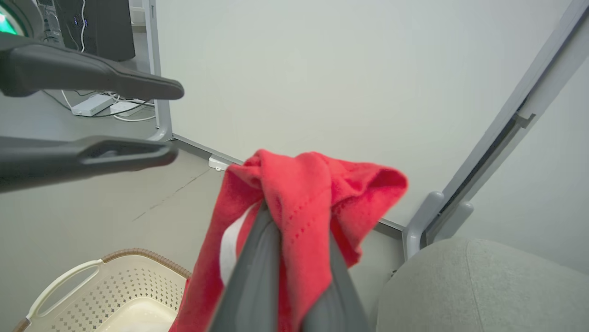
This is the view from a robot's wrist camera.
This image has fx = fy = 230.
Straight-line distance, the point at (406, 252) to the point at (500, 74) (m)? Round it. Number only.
0.51
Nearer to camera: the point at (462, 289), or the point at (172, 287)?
point at (462, 289)
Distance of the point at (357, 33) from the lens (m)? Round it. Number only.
0.51
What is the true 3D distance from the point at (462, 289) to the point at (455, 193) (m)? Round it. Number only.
0.42
